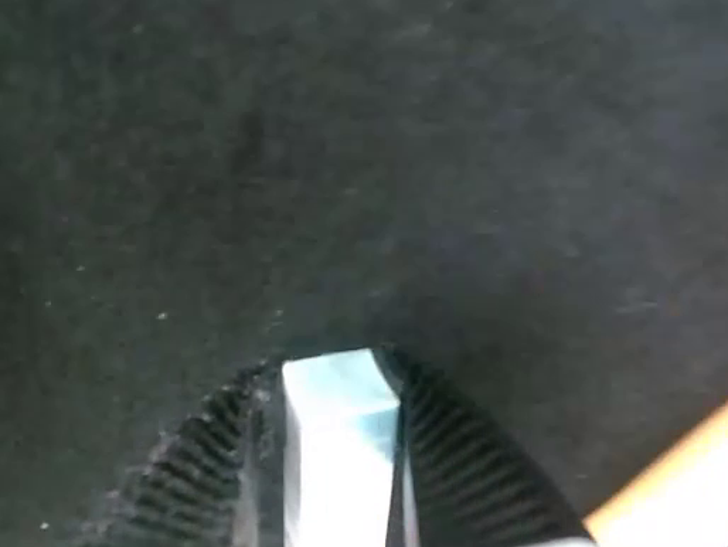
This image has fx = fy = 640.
Estimate the camera's range to the surface at (585,89). (in inches) Leave out the unit.
4.1

Find the real distance, not the image one, between the small white block located at (339,498) and the orange-and-white strip located at (725,449). (in inches) Leave out the unit.
3.0

How far away from the viewer does the small white block located at (339,498) sit (inches)? Leave out the unit.
4.7

I'd like the distance from the camera to the dark table located at (356,122). (in inches) Leave out the unit.
4.2

Camera-to-orange-and-white strip located at (725,449) range (inches)? Leave out the unit.
4.9

The surface at (211,109) — depth (inches)? Leave out the unit.
4.2

Estimate how far from the lens the surface at (531,106) is. (in inches) Leave out the unit.
4.1

The surface at (615,447) — depth (inches)? Leave out the unit.
5.2

